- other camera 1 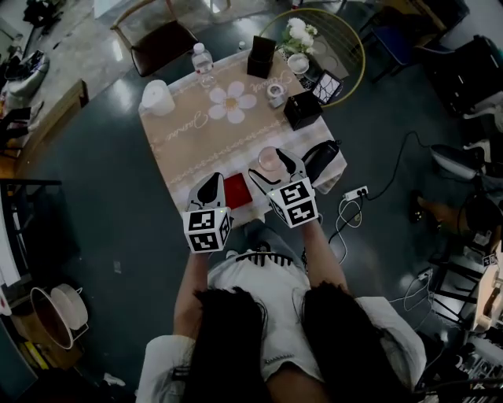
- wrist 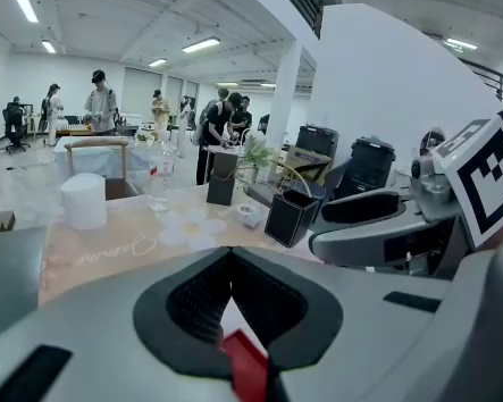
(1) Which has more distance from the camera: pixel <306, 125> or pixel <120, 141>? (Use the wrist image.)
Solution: pixel <306, 125>
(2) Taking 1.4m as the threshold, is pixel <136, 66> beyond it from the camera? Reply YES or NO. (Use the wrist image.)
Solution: YES
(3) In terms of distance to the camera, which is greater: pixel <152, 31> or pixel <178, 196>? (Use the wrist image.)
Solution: pixel <152, 31>
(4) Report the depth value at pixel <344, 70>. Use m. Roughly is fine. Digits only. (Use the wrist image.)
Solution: 2.3
